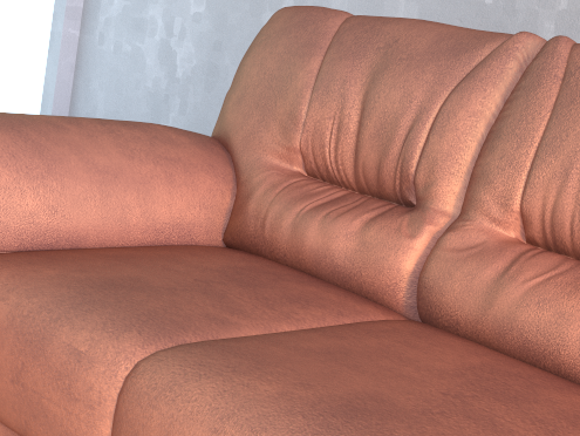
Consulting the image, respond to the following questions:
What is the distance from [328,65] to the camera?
2.14 meters

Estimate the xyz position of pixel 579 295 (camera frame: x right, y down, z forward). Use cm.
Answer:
(44, 12, 161)

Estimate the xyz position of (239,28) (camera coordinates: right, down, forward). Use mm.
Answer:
(-187, -702, 3818)

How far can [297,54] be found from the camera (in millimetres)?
2210

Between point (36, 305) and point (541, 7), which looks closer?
point (36, 305)

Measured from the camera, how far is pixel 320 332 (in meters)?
1.63

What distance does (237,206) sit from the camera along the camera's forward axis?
2.17m

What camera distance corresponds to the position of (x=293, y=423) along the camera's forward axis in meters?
1.25

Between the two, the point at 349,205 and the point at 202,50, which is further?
the point at 202,50

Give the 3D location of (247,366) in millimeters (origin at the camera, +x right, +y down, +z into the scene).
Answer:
(-57, 197, 1404)

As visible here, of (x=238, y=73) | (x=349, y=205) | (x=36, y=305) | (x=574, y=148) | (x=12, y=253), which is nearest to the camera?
(x=36, y=305)

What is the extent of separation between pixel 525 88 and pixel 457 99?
0.42ft

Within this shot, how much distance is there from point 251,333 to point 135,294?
20 centimetres

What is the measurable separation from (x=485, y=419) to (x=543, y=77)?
0.72 metres

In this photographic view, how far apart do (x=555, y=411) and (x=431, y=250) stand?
0.45m

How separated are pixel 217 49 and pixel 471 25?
115 cm

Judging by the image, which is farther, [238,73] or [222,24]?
[222,24]

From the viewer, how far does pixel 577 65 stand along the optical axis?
1817 millimetres

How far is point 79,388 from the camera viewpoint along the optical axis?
4.81 ft

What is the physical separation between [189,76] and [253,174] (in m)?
1.93

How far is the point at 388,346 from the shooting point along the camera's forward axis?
1600 mm

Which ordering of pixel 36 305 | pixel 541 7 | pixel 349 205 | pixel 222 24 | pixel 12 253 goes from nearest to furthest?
pixel 36 305
pixel 12 253
pixel 349 205
pixel 541 7
pixel 222 24

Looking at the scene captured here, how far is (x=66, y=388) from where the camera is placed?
4.86 ft
